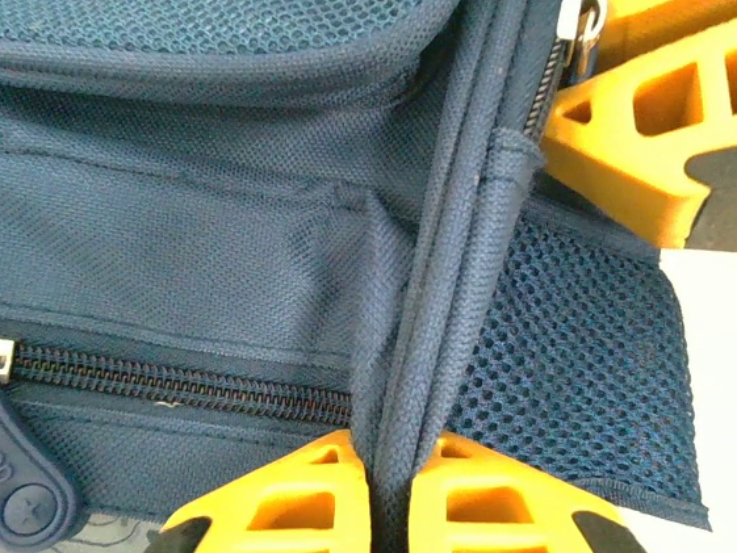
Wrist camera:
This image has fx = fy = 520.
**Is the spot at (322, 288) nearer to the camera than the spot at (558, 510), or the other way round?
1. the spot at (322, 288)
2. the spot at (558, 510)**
2

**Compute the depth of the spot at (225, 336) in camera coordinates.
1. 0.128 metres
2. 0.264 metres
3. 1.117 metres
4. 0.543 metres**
1

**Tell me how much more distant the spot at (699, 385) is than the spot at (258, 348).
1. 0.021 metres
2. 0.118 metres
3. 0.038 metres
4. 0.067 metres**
3

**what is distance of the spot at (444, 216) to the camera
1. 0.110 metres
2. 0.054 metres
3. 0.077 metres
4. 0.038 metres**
3

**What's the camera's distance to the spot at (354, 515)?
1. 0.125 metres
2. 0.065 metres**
2

